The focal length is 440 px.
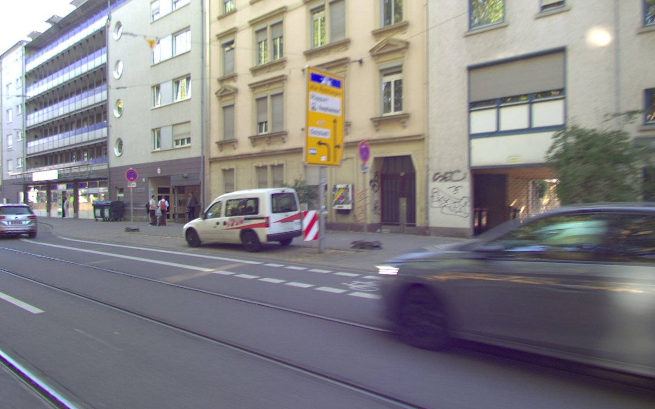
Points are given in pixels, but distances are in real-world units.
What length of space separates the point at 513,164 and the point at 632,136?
459cm

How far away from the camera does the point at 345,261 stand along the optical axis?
9.95 metres

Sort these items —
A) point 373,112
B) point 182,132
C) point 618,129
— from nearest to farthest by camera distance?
point 618,129 → point 373,112 → point 182,132

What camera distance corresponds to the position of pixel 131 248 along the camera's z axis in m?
13.5

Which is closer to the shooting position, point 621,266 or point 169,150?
point 621,266

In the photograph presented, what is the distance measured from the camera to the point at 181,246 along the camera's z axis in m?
13.7

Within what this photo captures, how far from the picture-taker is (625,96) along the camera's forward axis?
1234 centimetres

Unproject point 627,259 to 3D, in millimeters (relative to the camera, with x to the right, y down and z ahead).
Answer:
(2244, 401, 3388)

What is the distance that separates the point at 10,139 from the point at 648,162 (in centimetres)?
5610

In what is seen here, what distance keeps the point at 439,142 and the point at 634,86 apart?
570cm

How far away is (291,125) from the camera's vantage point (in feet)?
66.6

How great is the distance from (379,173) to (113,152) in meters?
22.3

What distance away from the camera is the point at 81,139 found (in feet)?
115

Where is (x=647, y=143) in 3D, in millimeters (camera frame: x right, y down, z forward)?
(7983, -1481, 11260)

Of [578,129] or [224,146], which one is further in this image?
[224,146]

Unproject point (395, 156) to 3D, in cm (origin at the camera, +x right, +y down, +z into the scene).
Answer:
(296, -204, 1934)

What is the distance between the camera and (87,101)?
34.2 metres

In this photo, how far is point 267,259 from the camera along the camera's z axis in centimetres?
1066

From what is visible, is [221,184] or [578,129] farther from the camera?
[221,184]

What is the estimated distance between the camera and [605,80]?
41.4 feet

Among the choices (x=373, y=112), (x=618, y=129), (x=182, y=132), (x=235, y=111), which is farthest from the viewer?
(x=182, y=132)

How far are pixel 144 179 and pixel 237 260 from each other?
21.0 meters

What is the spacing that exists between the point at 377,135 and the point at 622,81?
7.84 m
